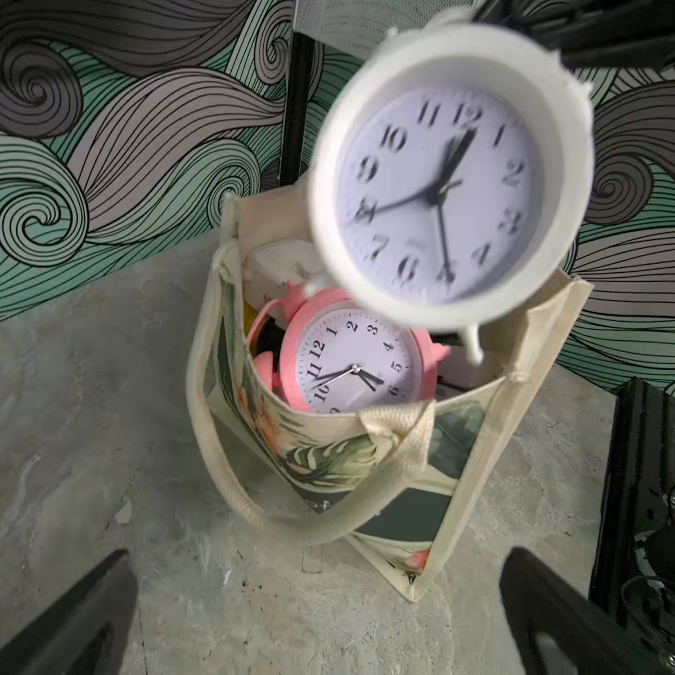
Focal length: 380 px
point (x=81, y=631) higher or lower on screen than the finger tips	lower
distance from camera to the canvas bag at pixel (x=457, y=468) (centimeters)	24
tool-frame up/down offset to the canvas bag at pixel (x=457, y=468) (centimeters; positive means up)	-8
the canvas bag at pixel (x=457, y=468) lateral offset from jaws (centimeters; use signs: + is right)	9
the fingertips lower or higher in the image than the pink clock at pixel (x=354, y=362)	lower
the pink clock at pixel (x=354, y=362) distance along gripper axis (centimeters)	16
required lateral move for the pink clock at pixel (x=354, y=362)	right
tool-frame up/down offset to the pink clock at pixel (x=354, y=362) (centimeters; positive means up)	-4
